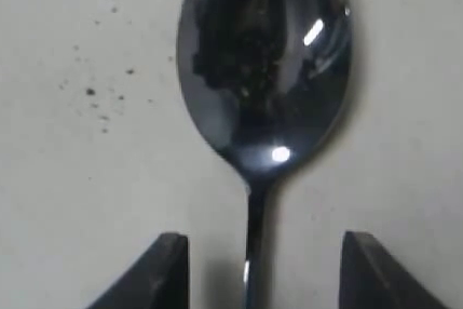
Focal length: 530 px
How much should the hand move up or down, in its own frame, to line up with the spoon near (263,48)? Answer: up by 4.8 centimeters
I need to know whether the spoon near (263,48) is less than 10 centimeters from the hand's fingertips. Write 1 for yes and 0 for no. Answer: 1
